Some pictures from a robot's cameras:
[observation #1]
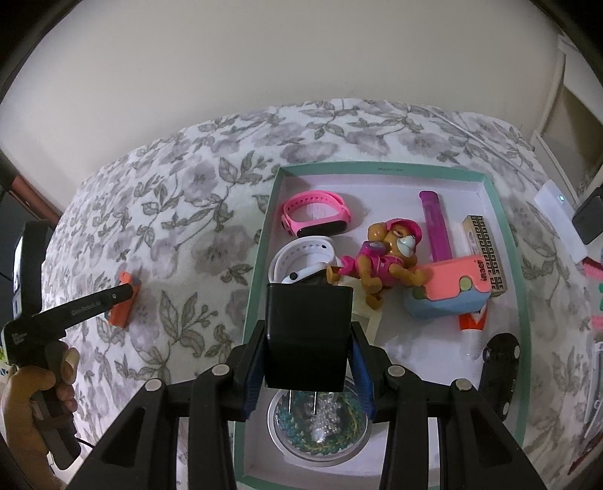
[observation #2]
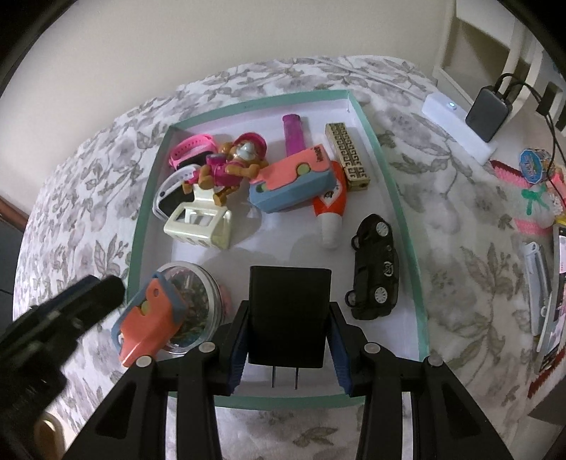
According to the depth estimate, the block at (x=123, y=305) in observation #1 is 21.6 centimetres from the camera.
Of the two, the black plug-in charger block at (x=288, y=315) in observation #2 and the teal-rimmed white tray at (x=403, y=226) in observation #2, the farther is the teal-rimmed white tray.
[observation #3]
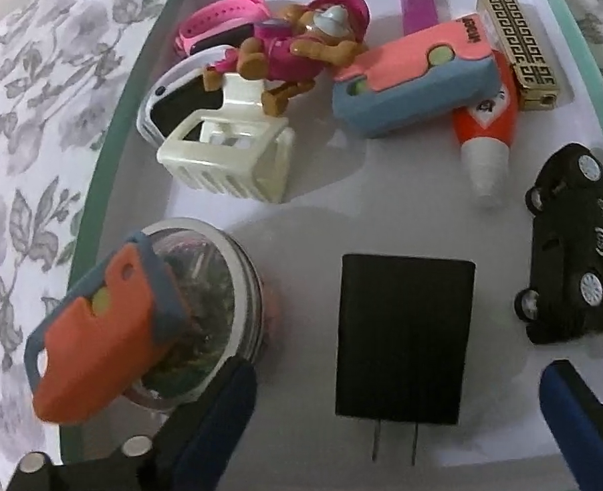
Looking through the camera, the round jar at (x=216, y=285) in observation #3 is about 14.4 centimetres away.
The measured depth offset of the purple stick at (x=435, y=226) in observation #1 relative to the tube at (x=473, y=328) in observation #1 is 5.0 centimetres.
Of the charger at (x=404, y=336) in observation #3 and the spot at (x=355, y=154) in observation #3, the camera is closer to the charger at (x=404, y=336) in observation #3.
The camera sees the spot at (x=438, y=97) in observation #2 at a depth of 18.7 centimetres.
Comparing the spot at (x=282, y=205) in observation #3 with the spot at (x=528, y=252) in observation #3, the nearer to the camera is the spot at (x=528, y=252) in observation #3.
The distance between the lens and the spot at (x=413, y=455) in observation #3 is 12.9 centimetres.
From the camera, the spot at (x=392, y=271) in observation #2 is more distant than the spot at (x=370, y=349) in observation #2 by 5.5 centimetres.
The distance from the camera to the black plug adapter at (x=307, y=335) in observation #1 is 10.2 centimetres.
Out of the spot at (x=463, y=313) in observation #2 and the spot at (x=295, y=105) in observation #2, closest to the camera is the spot at (x=463, y=313) in observation #2.
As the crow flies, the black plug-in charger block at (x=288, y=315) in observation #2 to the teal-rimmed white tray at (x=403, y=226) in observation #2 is 10.6 centimetres.
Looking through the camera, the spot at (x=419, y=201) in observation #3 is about 16.2 centimetres away.
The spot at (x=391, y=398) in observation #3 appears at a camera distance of 11.4 centimetres.
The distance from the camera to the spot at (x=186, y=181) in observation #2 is 16.8 centimetres.
